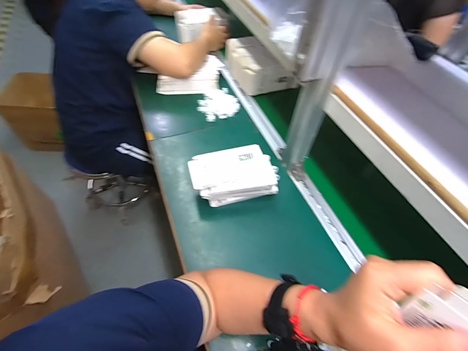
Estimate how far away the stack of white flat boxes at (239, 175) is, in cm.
53.3
